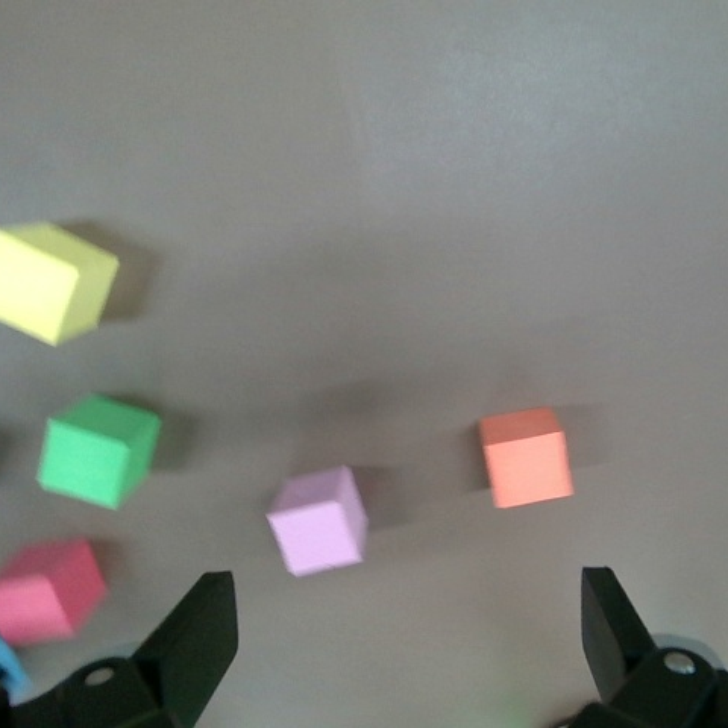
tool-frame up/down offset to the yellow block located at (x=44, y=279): Up by 92 mm
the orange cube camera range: 477 mm
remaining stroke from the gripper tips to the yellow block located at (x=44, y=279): 271 mm
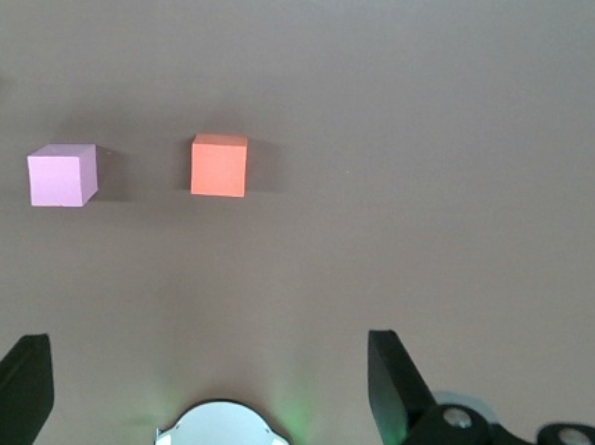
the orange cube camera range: 609 mm
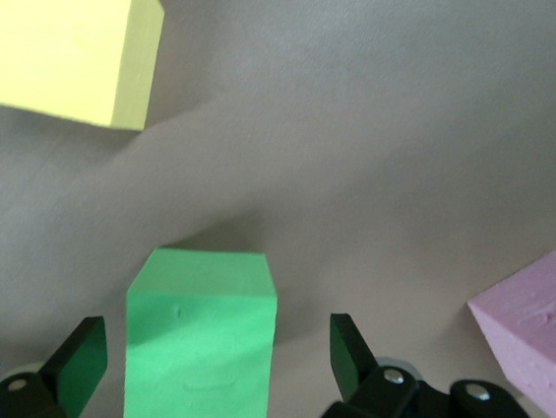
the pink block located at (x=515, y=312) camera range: 200 mm
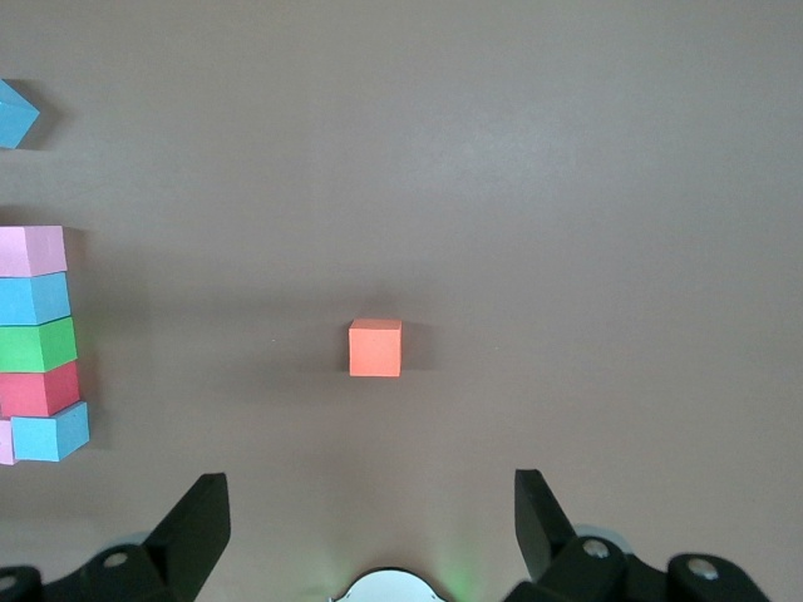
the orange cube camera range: 590 mm
